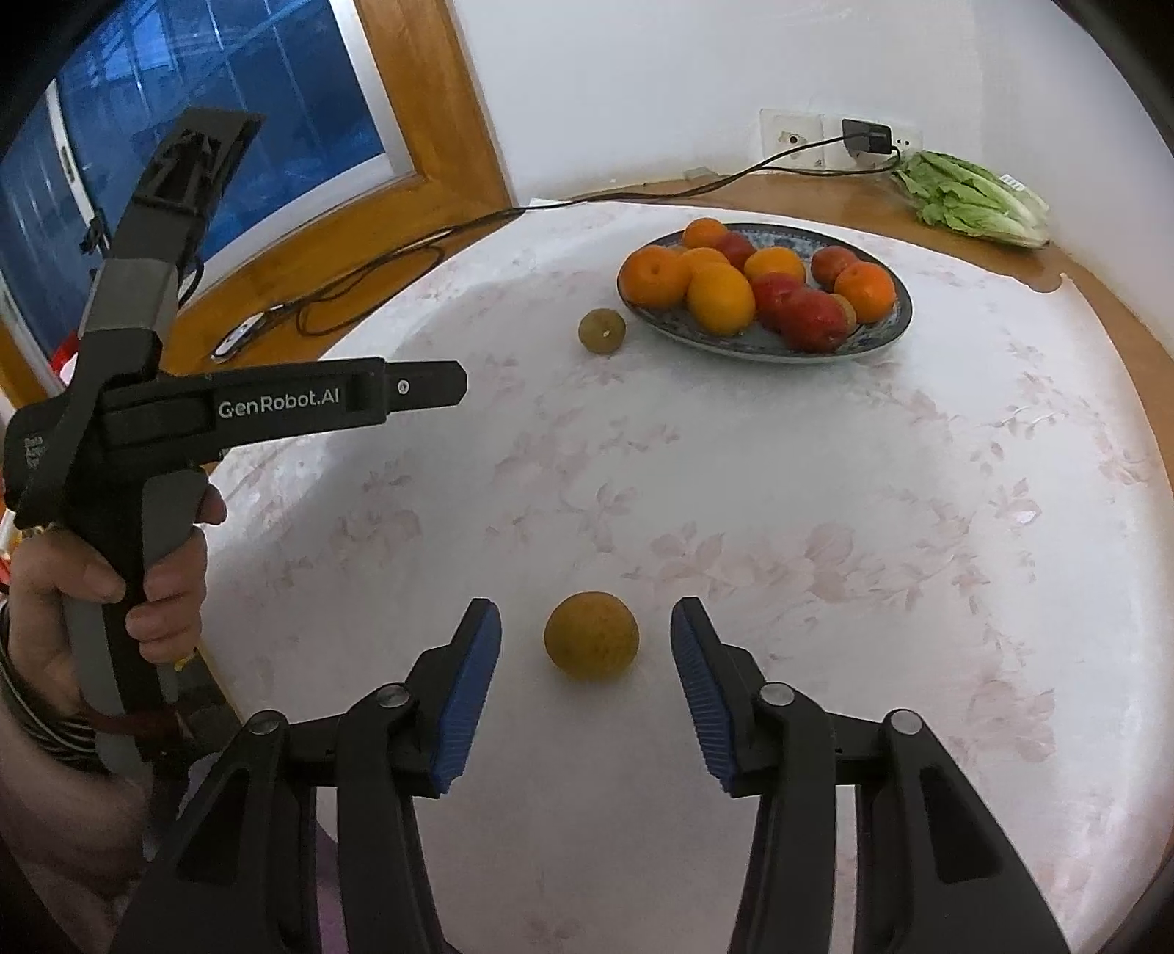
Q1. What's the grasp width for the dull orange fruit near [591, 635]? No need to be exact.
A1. Around 0.03m.

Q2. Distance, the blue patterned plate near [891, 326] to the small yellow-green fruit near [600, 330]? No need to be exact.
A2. Around 0.16m.

